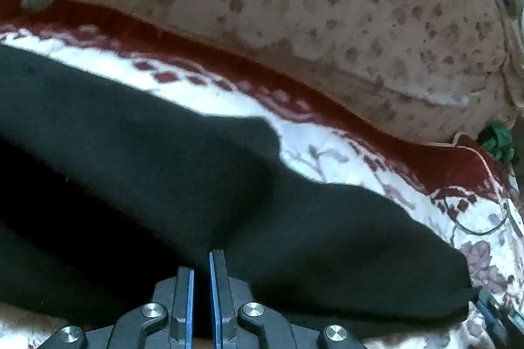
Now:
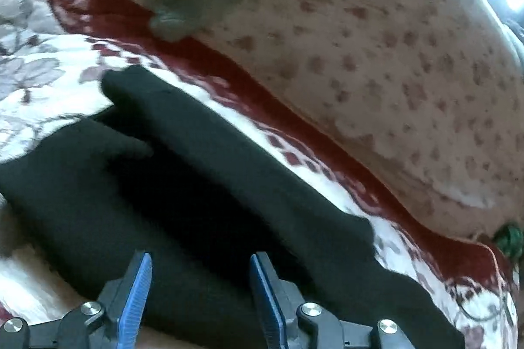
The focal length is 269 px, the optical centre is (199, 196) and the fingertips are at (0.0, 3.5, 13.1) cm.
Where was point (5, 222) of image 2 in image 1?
out of view
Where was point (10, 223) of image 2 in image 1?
out of view
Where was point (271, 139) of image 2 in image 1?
[139, 65]
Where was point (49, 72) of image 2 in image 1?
out of view
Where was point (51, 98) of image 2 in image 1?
out of view
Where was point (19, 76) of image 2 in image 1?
out of view
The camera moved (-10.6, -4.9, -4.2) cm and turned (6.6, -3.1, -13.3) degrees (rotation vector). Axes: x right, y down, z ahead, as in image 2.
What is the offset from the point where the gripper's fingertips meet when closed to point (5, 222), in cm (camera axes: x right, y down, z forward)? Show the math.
In image 1: out of view, so can't triangulate
Depth by eye ≈ 14.1 cm
Right of the camera ≈ -12.6 cm
Down from the camera ≈ 1.7 cm
From the fingertips = (right, down, depth) - fingertips = (-12.6, 1.7, 14.1) - (0.0, 3.5, 13.1) = (-12.6, -1.8, 1.0) cm
Would the fingertips close on that exact spot? no
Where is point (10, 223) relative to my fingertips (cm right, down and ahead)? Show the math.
In image 1: out of view, so can't triangulate
Depth by eye ≈ 14.2 cm
Right of the camera ≈ -12.2 cm
Down from the camera ≈ 1.8 cm
From the fingertips = (right, down, depth) - fingertips = (-12.2, 1.8, 14.2) - (0.0, 3.5, 13.1) = (-12.2, -1.7, 1.1) cm
Would the fingertips close on that exact spot? no
